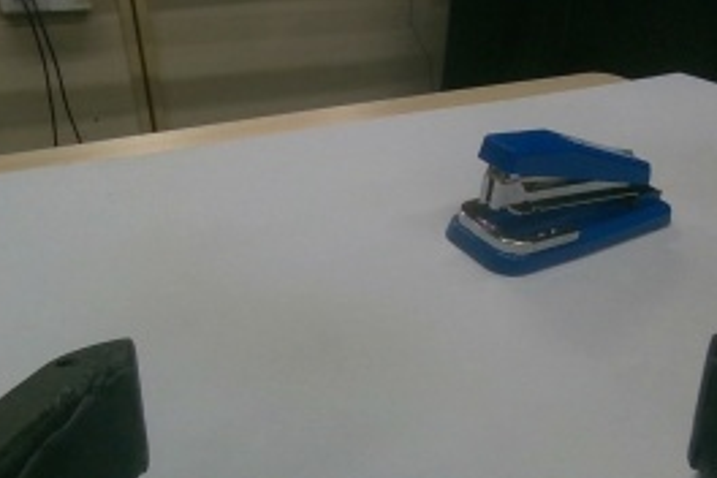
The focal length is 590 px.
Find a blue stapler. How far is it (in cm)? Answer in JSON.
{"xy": [568, 199], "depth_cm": 31.2}
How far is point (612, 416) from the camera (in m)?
0.221
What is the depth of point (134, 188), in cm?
35.6
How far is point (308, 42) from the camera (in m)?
1.569
